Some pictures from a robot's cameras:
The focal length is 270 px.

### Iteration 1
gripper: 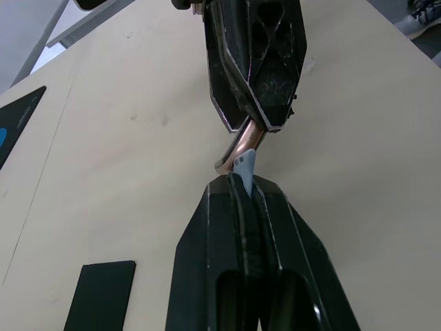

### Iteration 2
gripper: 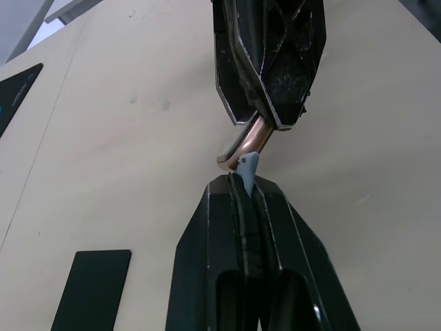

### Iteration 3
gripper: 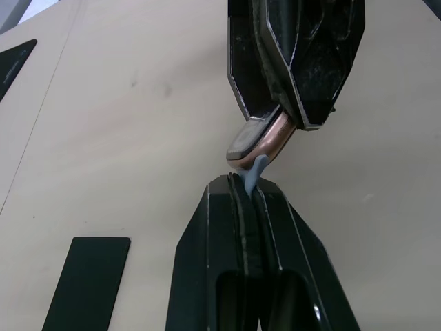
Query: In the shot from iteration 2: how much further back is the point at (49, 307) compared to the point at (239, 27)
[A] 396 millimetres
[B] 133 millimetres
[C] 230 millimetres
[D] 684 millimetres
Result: B
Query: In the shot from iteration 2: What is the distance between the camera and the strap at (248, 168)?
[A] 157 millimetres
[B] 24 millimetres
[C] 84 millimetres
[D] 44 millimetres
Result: C
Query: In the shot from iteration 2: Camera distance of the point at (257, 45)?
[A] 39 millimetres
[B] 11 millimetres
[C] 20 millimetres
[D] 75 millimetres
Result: D
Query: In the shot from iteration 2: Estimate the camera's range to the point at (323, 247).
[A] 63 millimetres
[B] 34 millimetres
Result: A
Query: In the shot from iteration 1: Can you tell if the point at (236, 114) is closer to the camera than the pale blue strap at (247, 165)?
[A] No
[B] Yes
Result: A
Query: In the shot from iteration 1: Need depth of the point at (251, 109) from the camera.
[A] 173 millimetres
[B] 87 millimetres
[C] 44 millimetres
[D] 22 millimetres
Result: B
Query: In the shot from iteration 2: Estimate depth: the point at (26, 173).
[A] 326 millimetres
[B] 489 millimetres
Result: A
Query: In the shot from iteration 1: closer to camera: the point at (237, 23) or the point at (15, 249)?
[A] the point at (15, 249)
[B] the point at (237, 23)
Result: B
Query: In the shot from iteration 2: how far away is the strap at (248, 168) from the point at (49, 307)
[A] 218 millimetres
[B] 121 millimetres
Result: A
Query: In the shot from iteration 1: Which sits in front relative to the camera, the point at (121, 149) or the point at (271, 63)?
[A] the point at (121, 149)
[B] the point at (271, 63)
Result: B
